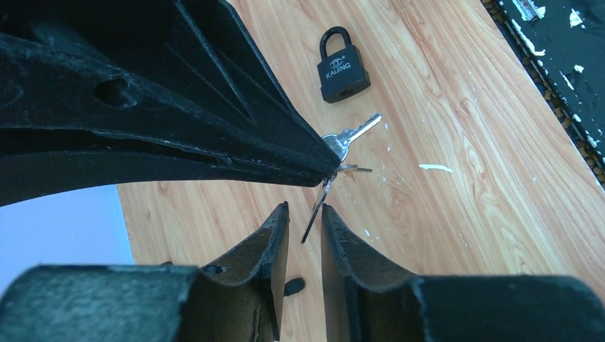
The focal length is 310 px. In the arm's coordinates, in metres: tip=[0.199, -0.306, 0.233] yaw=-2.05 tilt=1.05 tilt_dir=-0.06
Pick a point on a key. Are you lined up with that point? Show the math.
Key: pixel (339, 142)
Spot straight below the gripper: (422, 195)
Error right in the picture ≈ 0.021 m, after correcting for the viewing angle (in raw pixels, the point is left of the landing spot)
Error up in the picture ≈ 0.031 m
Picture right, in the arm's axes = (cos(yaw), sin(yaw)) = (cos(-2.05), sin(-2.05)) = (-0.461, -0.887)
Picture up, in the arm's axes = (-sin(yaw), cos(yaw)) = (0.887, -0.461)
Move = error right × picture right + error up × picture up = 0.021 × (-0.461, -0.887) + 0.031 × (0.887, -0.461) = (0.018, -0.033) m
Goal = tip + move = (0.199, -0.306) + (0.018, -0.033) = (0.217, -0.339) m
Distance to move = √(0.018² + (-0.033)²) = 0.038 m
Lined up (within 0.02 m)? 0.038 ≥ 0.02, so no
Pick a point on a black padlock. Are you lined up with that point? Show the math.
Black padlock: pixel (343, 74)
Spot straight below the gripper: (422, 195)
Error right in the picture ≈ -0.080 m
Error up in the picture ≈ 0.137 m
Picture right, in the arm's axes = (cos(yaw), sin(yaw)) = (cos(-2.05), sin(-2.05)) = (-0.461, -0.887)
Picture up, in the arm's axes = (-sin(yaw), cos(yaw)) = (0.887, -0.461)
Move = error right × picture right + error up × picture up = -0.080 × (-0.461, -0.887) + 0.137 × (0.887, -0.461) = (0.158, 0.008) m
Goal = tip + move = (0.199, -0.306) + (0.158, 0.008) = (0.357, -0.298) m
Distance to move = √(0.158² + 0.008²) = 0.158 m
Lined up (within 0.02 m)? 0.158 ≥ 0.02, so no
